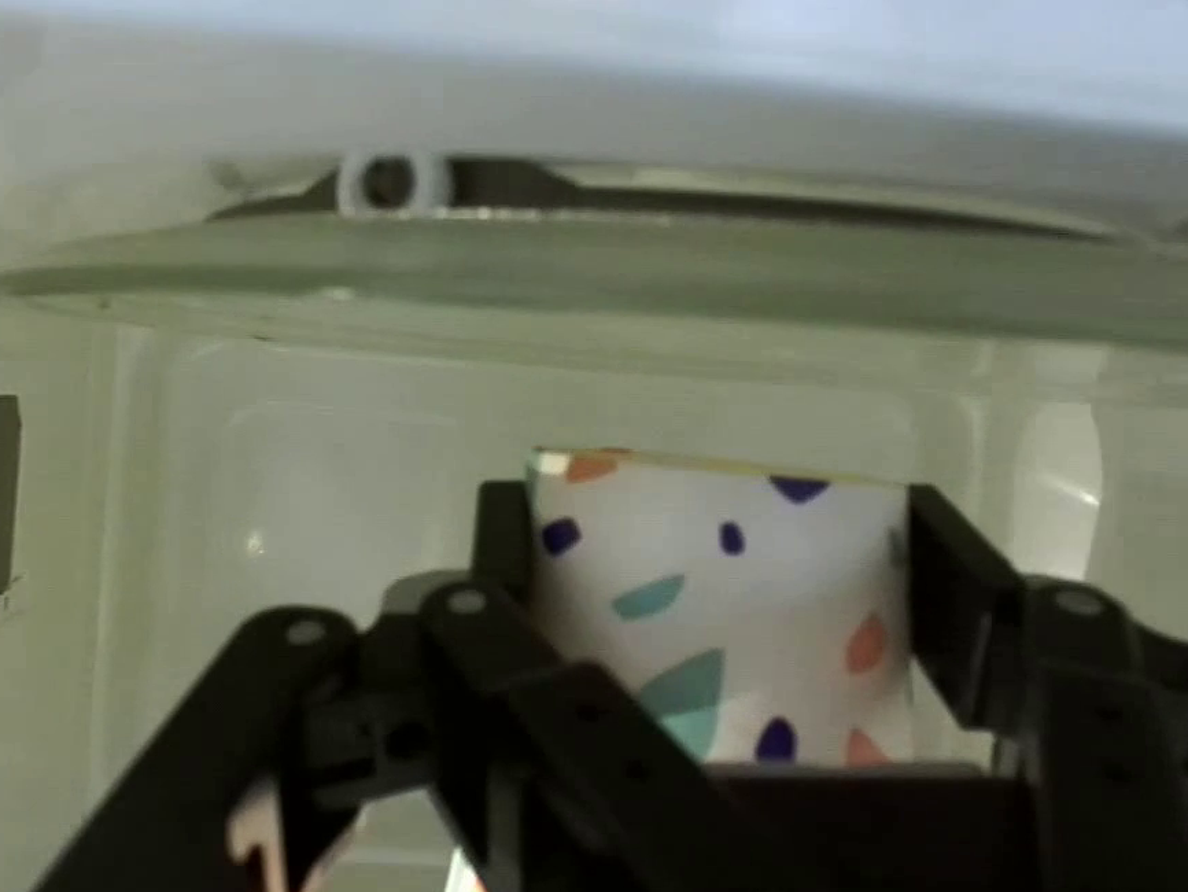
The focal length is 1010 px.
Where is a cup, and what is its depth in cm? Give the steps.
Position in the image: (730, 623)
Opposite edges: (534, 602), (908, 615)
Size in the image = √((908 - 534)² + (615 - 602)²) = 374 px
True size ≈ 5.3 cm
Depth = focal length · true size / size in the image = 1010 · 5.3 / 374 = 14.3 cm
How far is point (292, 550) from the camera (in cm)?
37.6
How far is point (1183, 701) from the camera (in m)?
0.11
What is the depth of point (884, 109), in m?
0.07
